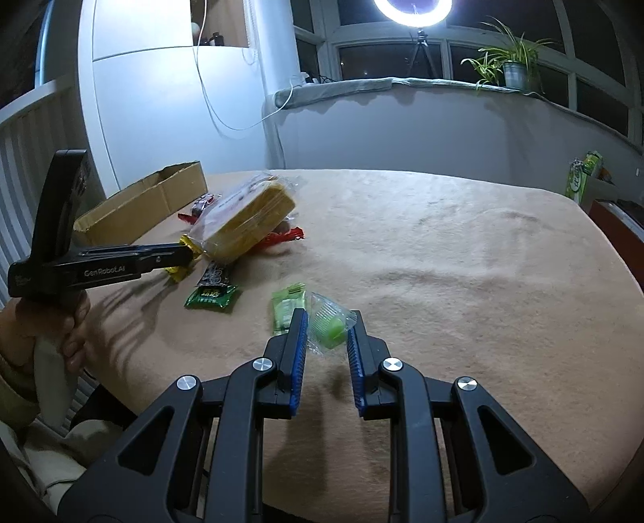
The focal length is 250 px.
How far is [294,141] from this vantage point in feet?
2.81

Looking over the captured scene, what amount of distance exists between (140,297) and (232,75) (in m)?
0.77

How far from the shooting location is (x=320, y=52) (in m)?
1.13

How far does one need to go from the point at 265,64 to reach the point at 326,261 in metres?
0.92

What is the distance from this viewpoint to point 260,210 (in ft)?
0.64

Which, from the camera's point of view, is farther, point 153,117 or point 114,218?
point 153,117

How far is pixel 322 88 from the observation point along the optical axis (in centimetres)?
70.3

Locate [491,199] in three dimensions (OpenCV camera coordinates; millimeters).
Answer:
(227, -78, 273)

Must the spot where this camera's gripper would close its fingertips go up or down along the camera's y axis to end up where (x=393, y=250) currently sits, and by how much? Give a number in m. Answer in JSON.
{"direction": "up", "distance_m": 0.044}

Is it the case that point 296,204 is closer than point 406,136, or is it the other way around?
point 296,204

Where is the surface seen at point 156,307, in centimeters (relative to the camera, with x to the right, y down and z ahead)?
(-14.4, 4.4, 18.1)

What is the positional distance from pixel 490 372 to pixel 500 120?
783 millimetres

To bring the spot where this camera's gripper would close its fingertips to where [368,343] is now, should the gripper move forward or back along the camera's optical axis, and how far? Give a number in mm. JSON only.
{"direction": "back", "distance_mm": 39}

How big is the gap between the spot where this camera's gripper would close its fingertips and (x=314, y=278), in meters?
0.07

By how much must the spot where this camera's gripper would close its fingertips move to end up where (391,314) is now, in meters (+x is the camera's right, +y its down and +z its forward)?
(0.044, 0.000, 0.027)

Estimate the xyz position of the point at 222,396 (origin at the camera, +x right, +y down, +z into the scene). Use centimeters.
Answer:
(-3.0, 4.2, 6.4)

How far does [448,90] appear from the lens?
0.54 m

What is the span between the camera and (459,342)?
12.8 cm

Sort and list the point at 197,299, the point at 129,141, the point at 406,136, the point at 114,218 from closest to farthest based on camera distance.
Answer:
1. the point at 197,299
2. the point at 114,218
3. the point at 129,141
4. the point at 406,136

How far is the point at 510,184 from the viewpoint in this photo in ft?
2.05

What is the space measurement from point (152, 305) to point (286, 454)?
0.17 m

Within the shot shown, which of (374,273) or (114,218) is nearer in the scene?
(374,273)

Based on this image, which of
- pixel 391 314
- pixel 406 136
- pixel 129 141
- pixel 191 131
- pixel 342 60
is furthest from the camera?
pixel 342 60

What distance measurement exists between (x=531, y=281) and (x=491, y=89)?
696 mm

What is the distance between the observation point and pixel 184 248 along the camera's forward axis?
203mm

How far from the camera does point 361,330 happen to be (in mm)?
99

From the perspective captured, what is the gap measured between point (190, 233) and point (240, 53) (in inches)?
31.41
